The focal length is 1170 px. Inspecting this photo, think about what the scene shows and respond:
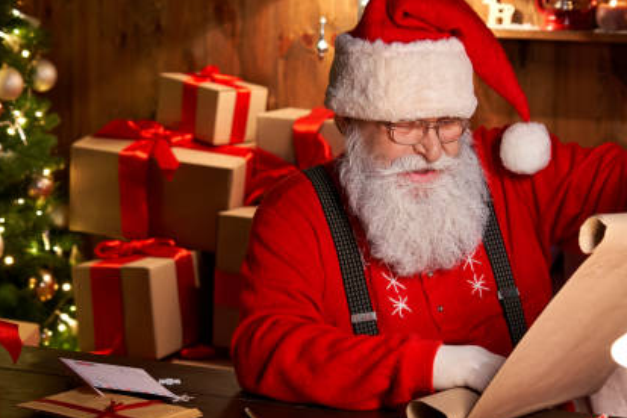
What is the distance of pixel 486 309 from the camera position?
222cm

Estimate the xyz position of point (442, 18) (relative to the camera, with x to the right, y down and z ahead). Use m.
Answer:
(0.24, -0.36, 2.19)

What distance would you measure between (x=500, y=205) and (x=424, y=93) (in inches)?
12.1

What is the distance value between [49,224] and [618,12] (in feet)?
6.70

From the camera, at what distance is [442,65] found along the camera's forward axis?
218 cm

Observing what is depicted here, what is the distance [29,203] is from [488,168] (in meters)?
2.10

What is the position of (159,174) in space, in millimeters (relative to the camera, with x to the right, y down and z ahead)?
(-510, -113, 3892)

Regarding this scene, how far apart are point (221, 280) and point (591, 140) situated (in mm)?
1231

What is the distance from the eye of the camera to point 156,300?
368cm

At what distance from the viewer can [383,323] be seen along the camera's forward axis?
2.17 meters

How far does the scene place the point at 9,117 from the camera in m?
3.88

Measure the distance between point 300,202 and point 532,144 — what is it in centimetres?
46

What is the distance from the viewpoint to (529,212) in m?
2.35

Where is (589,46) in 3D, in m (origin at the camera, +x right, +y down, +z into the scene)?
(0.84, -0.49, 3.55)

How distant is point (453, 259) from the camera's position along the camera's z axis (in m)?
2.22

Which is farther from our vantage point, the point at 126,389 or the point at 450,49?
the point at 450,49

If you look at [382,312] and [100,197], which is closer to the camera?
[382,312]

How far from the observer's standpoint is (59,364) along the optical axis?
6.63 feet

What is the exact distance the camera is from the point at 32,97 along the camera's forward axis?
13.1ft

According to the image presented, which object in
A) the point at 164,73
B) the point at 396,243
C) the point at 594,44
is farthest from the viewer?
the point at 164,73

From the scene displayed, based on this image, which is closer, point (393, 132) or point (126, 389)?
point (126, 389)

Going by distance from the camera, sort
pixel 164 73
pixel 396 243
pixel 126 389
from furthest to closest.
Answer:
pixel 164 73
pixel 396 243
pixel 126 389

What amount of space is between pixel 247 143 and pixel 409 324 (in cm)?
193
